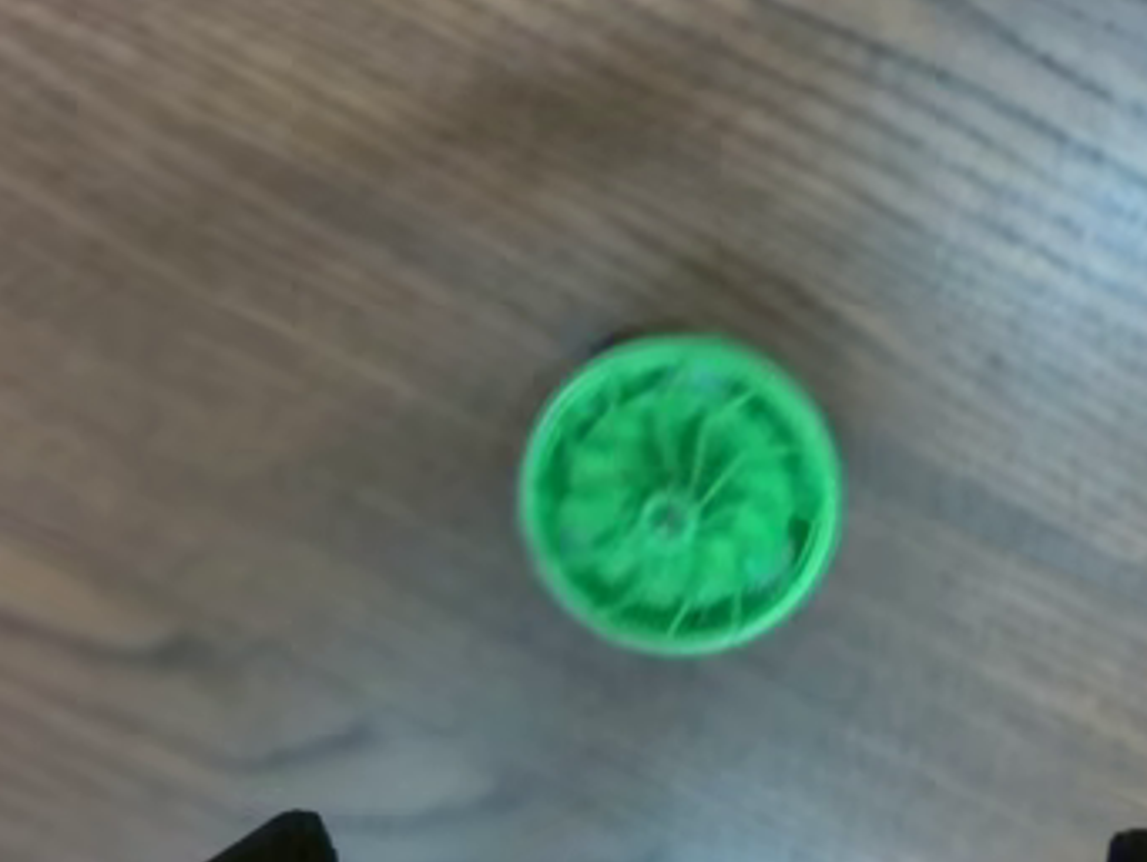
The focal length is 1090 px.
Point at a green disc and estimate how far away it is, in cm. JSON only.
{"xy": [679, 474], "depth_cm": 16.9}
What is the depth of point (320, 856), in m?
0.093
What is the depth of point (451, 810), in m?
0.211
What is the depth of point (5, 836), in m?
0.219
